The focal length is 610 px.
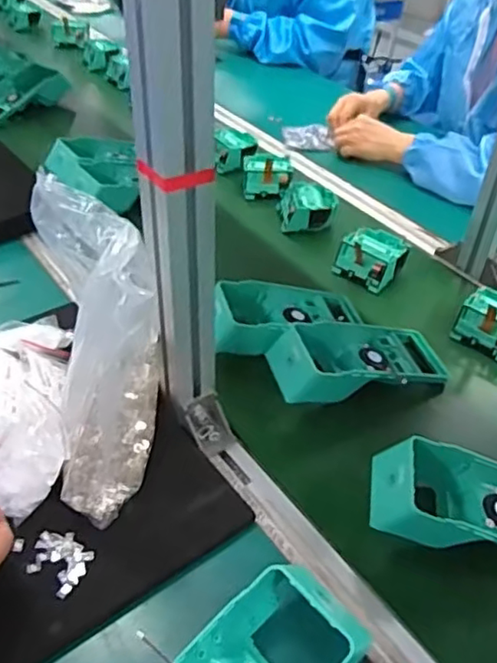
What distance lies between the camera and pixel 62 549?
19.05 inches

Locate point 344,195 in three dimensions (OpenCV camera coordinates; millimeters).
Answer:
(150, -207, 941)

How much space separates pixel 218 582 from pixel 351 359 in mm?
285

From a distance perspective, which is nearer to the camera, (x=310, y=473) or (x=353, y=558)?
(x=353, y=558)

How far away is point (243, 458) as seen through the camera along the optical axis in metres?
0.571

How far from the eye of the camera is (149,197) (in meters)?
0.449

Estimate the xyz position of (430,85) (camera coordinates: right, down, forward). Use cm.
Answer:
(34.6, -46.3, 115.6)

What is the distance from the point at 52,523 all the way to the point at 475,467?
36.5cm

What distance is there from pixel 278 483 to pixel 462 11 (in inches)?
35.39

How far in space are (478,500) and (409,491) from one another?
80mm

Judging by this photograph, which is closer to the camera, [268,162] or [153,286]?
[153,286]

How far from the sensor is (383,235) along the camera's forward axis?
2.675 feet

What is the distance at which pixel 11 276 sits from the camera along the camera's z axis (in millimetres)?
777

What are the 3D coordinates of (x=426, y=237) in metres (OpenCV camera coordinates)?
(0.261, -0.136, 0.886)

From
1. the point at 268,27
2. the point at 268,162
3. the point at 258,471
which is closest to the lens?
the point at 258,471

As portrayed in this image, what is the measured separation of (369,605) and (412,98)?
98.6 cm

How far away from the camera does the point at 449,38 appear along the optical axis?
1.055 m

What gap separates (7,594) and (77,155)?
65.9 cm

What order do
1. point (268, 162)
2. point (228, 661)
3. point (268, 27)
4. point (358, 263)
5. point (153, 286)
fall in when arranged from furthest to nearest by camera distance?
point (268, 27), point (268, 162), point (358, 263), point (153, 286), point (228, 661)

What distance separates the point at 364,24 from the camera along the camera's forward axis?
147.0 cm

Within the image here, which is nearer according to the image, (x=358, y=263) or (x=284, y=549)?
(x=284, y=549)

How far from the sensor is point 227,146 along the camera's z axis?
0.998 meters

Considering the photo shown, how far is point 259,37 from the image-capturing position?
1395mm
